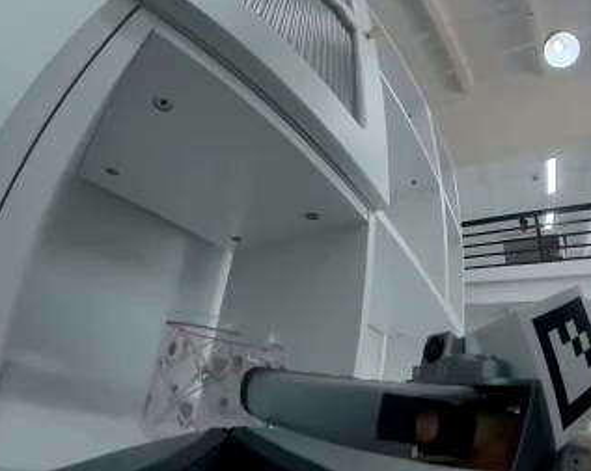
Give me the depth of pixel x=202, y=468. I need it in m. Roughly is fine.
Approximately 0.07 metres.
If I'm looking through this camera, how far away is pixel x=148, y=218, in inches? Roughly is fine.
Its depth is about 14 inches.
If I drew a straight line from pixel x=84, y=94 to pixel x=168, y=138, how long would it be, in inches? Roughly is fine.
Just about 5 inches.
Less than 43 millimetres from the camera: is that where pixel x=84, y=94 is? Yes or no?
No
